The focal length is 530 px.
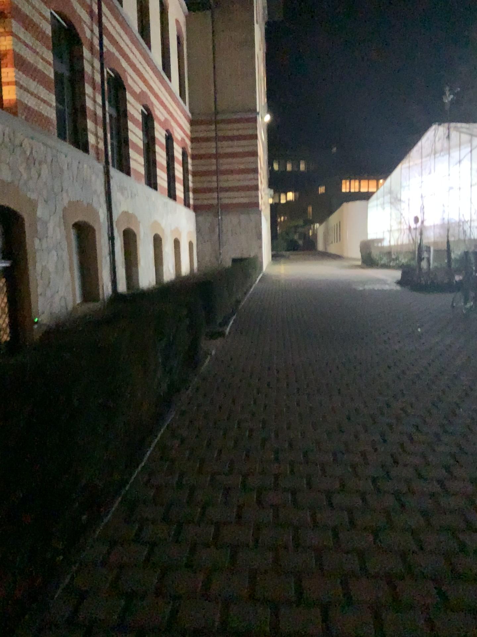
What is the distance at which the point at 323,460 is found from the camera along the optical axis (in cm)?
347

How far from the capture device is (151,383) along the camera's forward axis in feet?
14.8

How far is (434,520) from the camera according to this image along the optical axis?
273 cm

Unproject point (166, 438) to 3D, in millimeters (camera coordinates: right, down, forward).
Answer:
(-521, 927, 3889)

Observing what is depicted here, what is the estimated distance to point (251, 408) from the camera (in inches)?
179

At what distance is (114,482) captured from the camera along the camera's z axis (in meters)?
3.19

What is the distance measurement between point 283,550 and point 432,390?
290 centimetres

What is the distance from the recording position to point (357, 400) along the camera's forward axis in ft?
15.4

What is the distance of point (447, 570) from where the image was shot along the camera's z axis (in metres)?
2.32

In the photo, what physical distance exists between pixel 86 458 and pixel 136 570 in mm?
892

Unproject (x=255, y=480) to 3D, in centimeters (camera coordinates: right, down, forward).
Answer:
(11, 102, 320)

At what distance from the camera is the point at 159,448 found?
12.2 feet

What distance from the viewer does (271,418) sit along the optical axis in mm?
4281

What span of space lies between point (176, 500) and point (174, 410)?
61.8 inches

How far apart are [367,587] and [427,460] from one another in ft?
4.62

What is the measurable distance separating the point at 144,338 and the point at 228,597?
2430 millimetres

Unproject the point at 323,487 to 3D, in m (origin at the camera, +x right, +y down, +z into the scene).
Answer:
(0.50, 1.03, 3.10)
